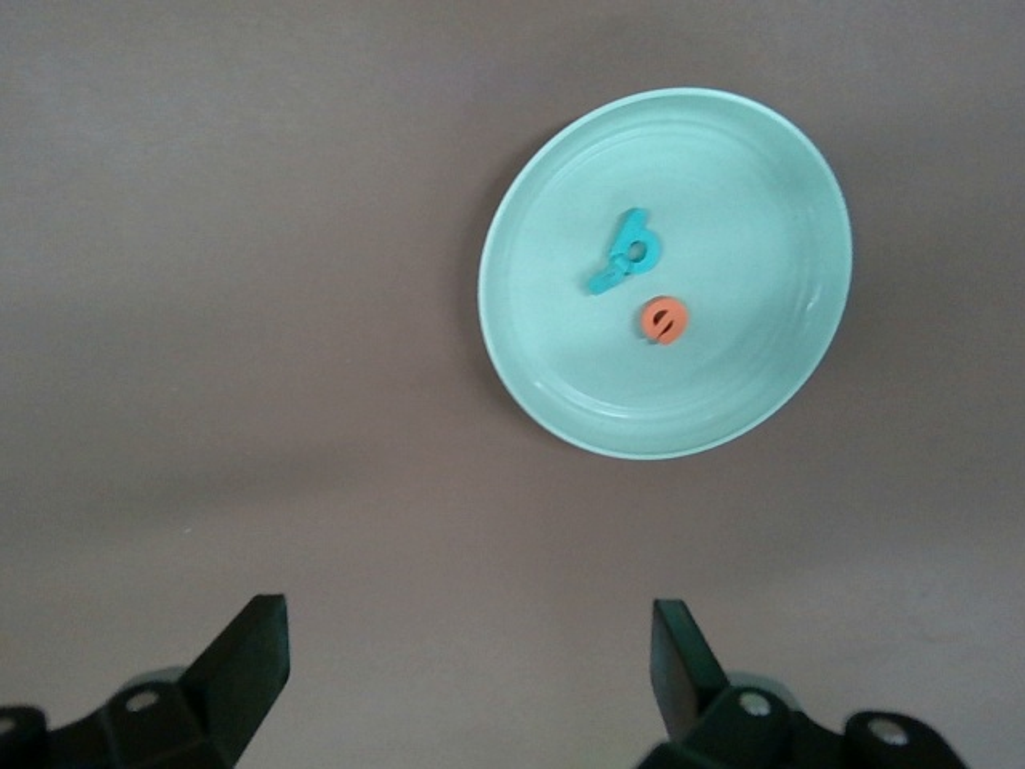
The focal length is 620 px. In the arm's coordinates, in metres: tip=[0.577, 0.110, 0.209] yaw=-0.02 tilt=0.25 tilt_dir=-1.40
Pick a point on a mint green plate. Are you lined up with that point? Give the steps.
Mint green plate: pixel (742, 199)
Where the gripper would land: (475, 362)
Offset right in the image: about 0.145 m
Offset up in the image: about 0.090 m
Image right, in the arm's axes = (cos(yaw), sin(yaw)) = (cos(-0.02), sin(-0.02)) = (1.000, -0.020)
Image up, in the arm's axes = (-sin(yaw), cos(yaw)) = (0.020, 1.000)
Move = offset right * image right + offset up * image up = 0.145 * (1.000, -0.020) + 0.090 * (0.020, 1.000) = (0.147, 0.087) m
Target = tip + move = (0.577, 0.110) + (0.147, 0.087) = (0.724, 0.197) m
Distance to move = sqrt(0.147^2 + 0.087^2) = 0.171 m
Lined up (within 0.02 m)? 0.171 >= 0.02, so no
